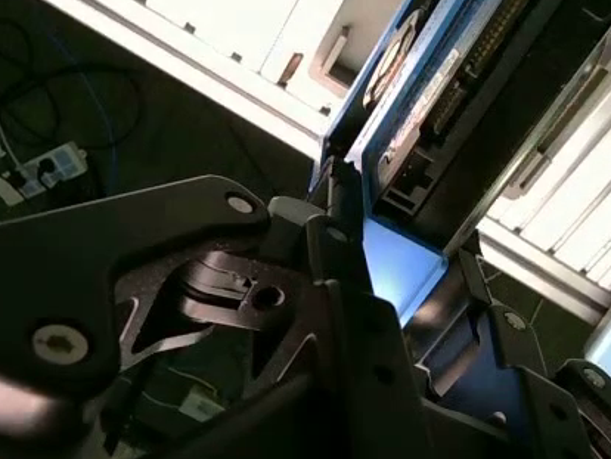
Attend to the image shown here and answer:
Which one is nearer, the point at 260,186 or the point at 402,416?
the point at 402,416

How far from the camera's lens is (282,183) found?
141.3 cm

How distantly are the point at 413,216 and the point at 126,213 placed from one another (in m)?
0.064

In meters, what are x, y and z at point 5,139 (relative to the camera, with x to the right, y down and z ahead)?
(-0.688, -0.205, 1.409)

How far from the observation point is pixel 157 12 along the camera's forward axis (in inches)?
18.03

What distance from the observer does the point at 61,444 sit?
0.219 ft

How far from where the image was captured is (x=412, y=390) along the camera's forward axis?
0.263 feet

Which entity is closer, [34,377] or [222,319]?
[34,377]

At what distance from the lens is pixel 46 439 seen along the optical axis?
0.066 m

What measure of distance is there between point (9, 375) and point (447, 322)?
0.091 metres

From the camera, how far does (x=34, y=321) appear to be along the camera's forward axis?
0.229ft

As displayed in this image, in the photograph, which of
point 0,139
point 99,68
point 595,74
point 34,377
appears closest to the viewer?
point 34,377

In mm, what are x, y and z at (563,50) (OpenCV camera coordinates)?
(53, -37, 118)

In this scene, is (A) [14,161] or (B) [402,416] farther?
(A) [14,161]

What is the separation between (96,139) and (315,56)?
3.478 feet

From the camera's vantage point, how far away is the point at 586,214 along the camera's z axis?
0.495 metres

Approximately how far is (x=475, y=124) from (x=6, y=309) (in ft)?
0.316

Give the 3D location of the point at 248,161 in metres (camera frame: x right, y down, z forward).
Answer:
(-0.130, -0.157, 1.394)

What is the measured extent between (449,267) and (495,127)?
3.3 centimetres

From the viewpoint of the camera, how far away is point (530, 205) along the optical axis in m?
0.497

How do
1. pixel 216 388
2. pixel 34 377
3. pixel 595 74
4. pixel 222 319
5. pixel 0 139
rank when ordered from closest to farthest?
pixel 34 377, pixel 222 319, pixel 595 74, pixel 0 139, pixel 216 388

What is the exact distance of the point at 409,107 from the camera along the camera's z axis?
14.1 centimetres

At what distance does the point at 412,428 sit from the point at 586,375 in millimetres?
59
